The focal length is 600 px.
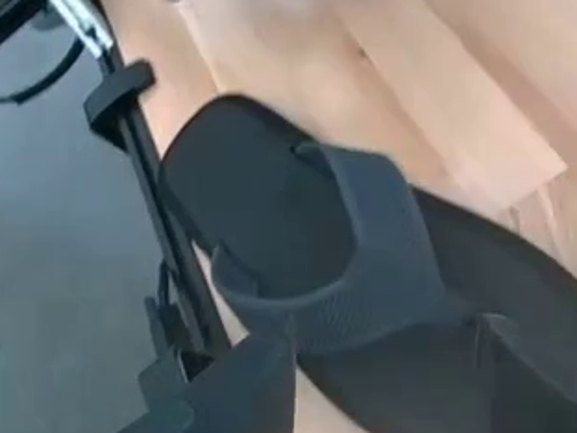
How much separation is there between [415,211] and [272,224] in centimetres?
9.5

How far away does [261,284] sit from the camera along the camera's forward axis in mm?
305

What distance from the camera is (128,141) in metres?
0.432

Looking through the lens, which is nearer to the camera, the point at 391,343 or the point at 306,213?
the point at 391,343

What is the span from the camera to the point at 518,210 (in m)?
0.277

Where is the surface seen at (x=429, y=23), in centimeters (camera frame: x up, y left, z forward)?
(11.2, -8.2, 34.5)

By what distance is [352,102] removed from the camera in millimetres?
350

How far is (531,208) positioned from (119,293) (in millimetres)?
1349

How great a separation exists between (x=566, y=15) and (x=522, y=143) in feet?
0.250

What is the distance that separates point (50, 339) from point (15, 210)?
0.477 m

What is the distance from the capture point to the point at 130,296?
58.24 inches

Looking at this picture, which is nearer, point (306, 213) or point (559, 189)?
point (559, 189)

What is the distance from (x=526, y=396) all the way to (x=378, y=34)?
12.20 inches

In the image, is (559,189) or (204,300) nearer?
(559,189)

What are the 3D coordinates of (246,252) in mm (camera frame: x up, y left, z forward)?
(-19, 21, 317)

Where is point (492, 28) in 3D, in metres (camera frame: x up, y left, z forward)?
(0.103, -0.112, 0.322)

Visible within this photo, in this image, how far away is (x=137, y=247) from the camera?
1.531 m

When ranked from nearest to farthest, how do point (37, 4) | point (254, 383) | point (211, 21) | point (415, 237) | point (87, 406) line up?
point (254, 383) → point (415, 237) → point (211, 21) → point (37, 4) → point (87, 406)

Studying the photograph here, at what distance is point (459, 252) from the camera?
0.260 m

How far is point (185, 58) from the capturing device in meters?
0.440

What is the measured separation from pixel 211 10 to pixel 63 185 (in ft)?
4.746

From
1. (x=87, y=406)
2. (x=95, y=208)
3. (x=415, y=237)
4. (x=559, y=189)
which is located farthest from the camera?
(x=95, y=208)

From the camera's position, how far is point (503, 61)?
1.020ft
